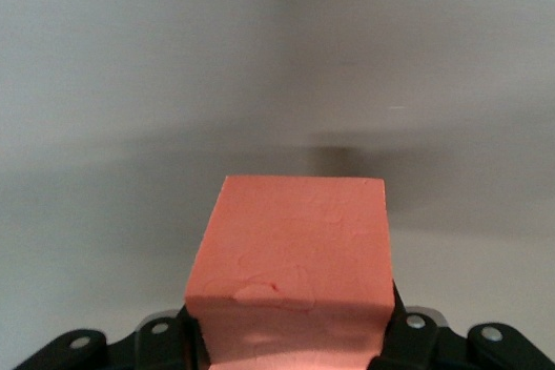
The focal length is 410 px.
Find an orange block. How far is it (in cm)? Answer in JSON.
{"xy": [289, 292], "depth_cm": 11.5}
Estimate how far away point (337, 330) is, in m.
0.117
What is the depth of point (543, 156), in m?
0.171
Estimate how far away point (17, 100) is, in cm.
19.4
